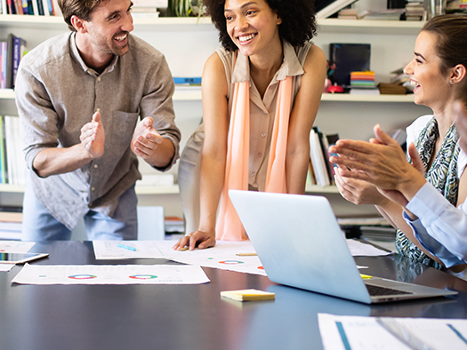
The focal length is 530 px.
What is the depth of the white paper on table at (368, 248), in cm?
156.7
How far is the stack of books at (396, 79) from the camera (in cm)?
301.2
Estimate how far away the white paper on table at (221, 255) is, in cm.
140.2
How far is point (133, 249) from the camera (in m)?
1.48
